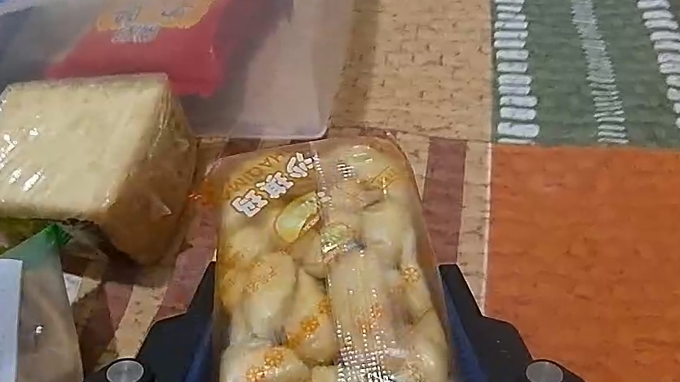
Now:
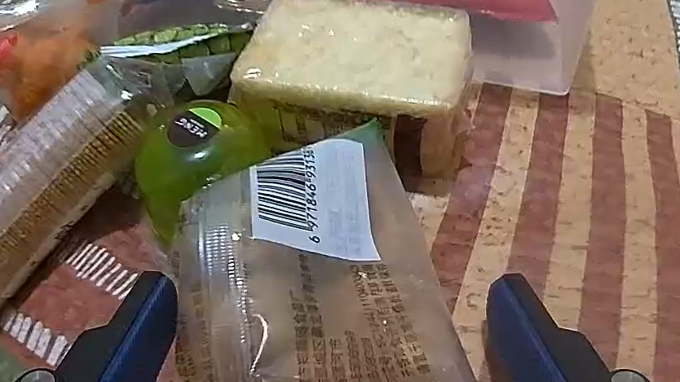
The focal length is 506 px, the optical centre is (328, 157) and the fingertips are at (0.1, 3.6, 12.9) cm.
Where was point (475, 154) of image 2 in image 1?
[197, 233]
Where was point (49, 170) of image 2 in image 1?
out of view
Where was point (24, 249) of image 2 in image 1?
out of view
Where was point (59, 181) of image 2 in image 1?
out of view
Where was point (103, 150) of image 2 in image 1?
out of view
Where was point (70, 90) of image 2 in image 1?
out of view
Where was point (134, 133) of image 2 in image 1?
out of view
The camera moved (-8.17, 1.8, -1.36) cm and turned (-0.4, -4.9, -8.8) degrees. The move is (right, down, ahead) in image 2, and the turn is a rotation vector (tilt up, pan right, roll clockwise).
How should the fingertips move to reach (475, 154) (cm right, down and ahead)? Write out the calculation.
Match in image 1: (197, 233)
Lens distortion: small
With the camera's turn undone = (197, 233) rotated by (0.4, 4.9, 8.8) degrees = (233, 211)
Shift in x = 233 - 475 = -242 px
Pixels from centre = 233 - 328 = -95 px
Depth = (focal length × move right - pixels from centre × move ahead) / shift = (506 × (-8.17) - (-95) × (-1.36)) / (-242) = (-4134.02 - 129.2) / (-242) = -4263.22 / (-242) = 17.6 cm
Right of the camera ≈ 5.3 cm
Down from the camera ≈ -0.1 cm
Offset = (right, down, depth) - fingertips = (5.3, -0.1, 17.6) - (0.1, 3.6, 12.9) = (5.2, -3.7, 4.7) cm
Would closing now pinch that exact spot? no
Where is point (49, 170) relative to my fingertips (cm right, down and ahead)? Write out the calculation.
Match in image 1: out of view, so can't triangulate
Depth by eye ≈ 13.5 cm
Right of the camera ≈ -8.4 cm
Down from the camera ≈ 0.4 cm
Offset = (right, down, depth) - fingertips = (-8.4, 0.4, 13.5) - (0.1, 3.6, 12.9) = (-8.5, -3.2, 0.6) cm
Would closing now pinch that exact spot? no
